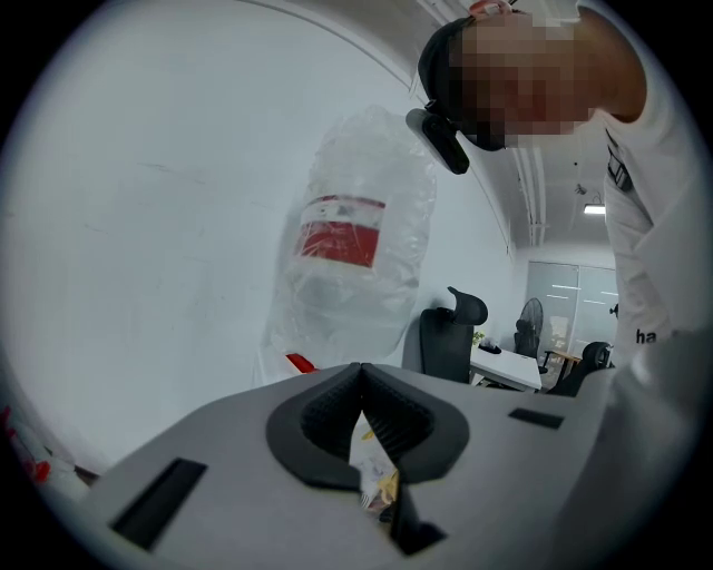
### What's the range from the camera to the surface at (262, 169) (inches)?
Roughly 12 inches from the viewpoint.

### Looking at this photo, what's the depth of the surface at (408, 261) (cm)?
Maybe 23 centimetres.

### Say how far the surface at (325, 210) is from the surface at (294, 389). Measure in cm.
About 22 centimetres, straight-line.

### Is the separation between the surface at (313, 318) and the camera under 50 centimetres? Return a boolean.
true

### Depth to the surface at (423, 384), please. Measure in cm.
I'd estimate 8 centimetres.

